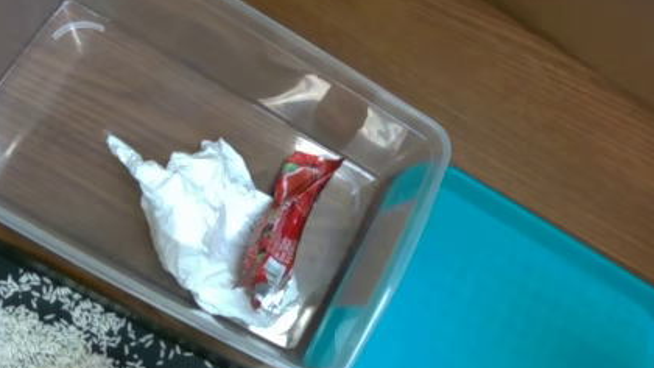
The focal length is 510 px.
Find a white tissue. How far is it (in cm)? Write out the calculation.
Pixel: (204, 205)
Edge pixels: (158, 256), (266, 208)
Size in pixels = √((266 − 158)² + (256 − 208)²) = 118 px
Actual size ≈ 8.4 cm
Distance from the camera = focal length × actual size ÷ size in pixels = 510 × 8.4 ÷ 118 = 36.3 cm
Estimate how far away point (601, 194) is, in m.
0.468
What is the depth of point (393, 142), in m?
0.356
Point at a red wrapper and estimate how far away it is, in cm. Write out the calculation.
Pixel: (309, 170)
Edge pixels: (264, 218), (301, 234)
Size in pixels = √((301 − 264)² + (234 − 218)²) = 40 px
Actual size ≈ 2.9 cm
Distance from the camera = focal length × actual size ÷ size in pixels = 510 × 2.9 ÷ 40 = 37.0 cm
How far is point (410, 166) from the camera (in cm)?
35.9
